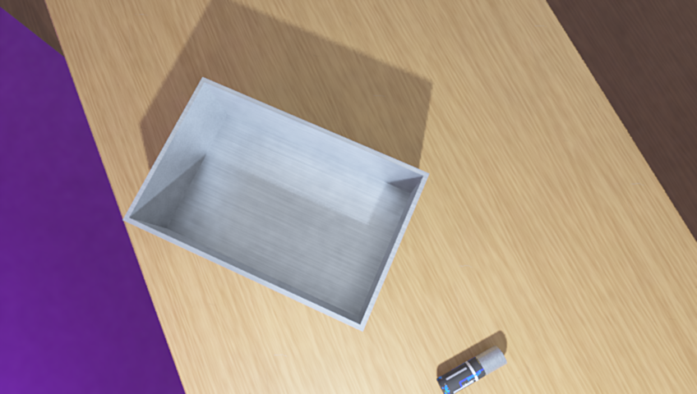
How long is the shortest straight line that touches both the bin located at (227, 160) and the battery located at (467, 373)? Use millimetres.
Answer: 87 millimetres
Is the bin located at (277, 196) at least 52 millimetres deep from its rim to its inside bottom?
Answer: yes
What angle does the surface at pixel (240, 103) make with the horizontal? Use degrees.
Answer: 90 degrees
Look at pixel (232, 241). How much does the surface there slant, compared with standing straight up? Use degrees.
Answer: 90 degrees
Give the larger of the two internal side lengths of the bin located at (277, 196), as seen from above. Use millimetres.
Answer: 211 millimetres
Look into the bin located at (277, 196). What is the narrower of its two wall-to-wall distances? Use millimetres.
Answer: 134 millimetres
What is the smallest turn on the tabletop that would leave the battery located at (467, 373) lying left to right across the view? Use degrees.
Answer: 27 degrees
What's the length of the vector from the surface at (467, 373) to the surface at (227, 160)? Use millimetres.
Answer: 313 millimetres
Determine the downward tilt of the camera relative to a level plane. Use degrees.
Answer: 79 degrees
